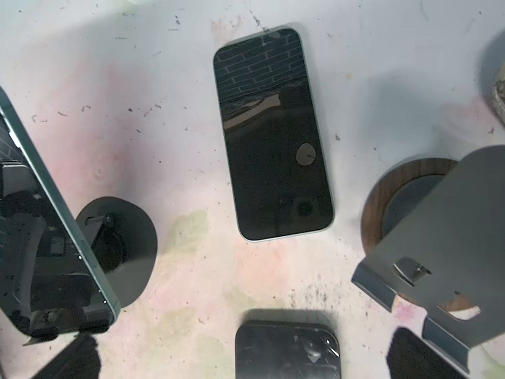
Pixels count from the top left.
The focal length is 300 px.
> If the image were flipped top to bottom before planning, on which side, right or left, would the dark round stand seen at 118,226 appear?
left
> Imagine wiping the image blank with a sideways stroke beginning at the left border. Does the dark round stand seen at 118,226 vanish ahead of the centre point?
yes
